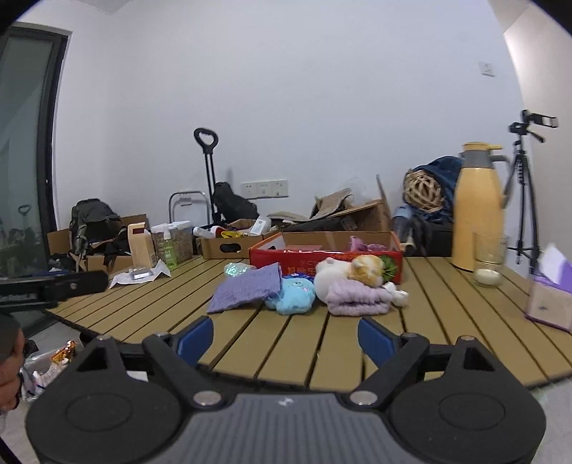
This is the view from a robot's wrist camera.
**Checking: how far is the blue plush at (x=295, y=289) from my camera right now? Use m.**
0.439m

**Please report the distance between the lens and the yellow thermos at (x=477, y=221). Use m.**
0.492m

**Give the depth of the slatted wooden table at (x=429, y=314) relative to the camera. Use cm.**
37.3cm

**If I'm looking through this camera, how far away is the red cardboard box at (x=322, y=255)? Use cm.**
53.2cm

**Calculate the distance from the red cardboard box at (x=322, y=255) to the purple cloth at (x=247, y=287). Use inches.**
6.7in

